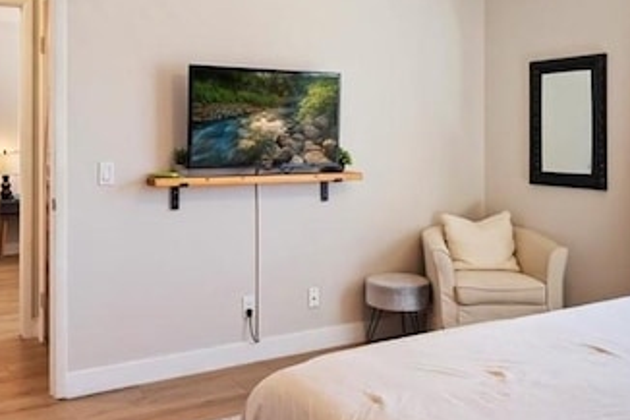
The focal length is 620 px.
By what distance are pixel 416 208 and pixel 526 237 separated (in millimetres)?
724

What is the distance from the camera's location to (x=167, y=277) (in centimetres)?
347

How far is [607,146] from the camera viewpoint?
382cm

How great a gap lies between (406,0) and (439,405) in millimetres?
3222

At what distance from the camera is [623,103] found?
3.70 m

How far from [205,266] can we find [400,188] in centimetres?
147

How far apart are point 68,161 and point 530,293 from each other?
2689 mm

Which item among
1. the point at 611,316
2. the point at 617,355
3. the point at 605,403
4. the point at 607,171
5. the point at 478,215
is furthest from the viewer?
the point at 478,215

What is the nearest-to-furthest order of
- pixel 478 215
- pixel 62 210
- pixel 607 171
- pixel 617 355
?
pixel 617 355 → pixel 62 210 → pixel 607 171 → pixel 478 215

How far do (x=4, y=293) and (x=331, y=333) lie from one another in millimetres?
3135

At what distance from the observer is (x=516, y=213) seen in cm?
442

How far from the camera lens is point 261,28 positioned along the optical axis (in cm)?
363

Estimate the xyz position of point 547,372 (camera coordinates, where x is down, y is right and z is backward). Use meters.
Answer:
(0.45, 0.65, -1.85)

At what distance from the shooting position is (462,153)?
179 inches

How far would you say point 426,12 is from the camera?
4.27 metres

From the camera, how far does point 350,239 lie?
4101 millimetres

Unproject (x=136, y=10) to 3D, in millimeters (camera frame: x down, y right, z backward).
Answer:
(-1078, -968, -3221)

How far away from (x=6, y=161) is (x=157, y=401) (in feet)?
16.0

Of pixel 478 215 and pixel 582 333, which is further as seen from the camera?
pixel 478 215

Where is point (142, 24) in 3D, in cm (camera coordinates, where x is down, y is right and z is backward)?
(-101, -94, -325)

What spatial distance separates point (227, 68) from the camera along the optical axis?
11.2 ft

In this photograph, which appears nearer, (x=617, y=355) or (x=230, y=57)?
(x=617, y=355)

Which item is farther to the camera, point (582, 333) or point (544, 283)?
point (544, 283)
